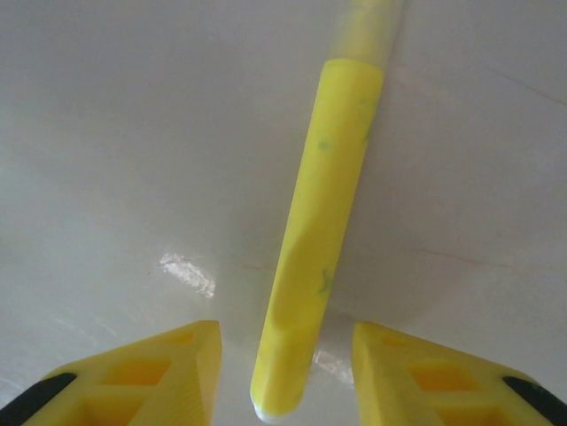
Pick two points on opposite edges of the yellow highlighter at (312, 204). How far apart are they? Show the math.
True size ≈ 1.5 cm
Endpoints: (293, 200), (348, 214)
Size in pixels = √((348 − 293)² + (214 − 200)²) = 57 px
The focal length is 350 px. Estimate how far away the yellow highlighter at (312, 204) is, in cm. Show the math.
Depth = focal length × true size ÷ size in pixels = 350 × 1.5 ÷ 57 = 9.2 cm
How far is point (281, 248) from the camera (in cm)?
10.2
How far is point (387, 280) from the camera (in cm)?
9.9
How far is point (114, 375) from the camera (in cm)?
6.7
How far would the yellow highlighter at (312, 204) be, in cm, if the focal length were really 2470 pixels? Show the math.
Depth = focal length × true size ÷ size in pixels = 2470 × 1.5 ÷ 57 = 65.0 cm
